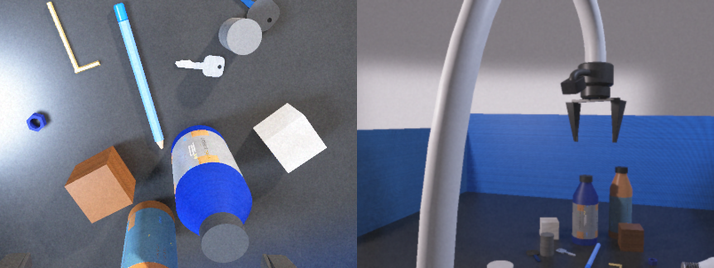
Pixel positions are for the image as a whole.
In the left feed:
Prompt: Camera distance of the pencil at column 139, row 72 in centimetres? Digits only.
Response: 31.8

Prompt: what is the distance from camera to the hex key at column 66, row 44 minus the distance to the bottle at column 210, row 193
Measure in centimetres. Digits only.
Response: 7.4

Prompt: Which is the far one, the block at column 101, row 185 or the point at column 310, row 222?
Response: point at column 310, row 222

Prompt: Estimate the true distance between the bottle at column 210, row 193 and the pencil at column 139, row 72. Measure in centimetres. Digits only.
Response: 14.1

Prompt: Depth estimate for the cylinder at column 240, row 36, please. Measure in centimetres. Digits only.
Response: 28.0

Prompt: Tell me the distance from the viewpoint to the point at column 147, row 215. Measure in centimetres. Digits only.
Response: 34.7

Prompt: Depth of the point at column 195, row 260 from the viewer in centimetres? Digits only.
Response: 40.5

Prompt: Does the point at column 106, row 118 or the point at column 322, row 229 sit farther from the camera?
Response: point at column 322, row 229

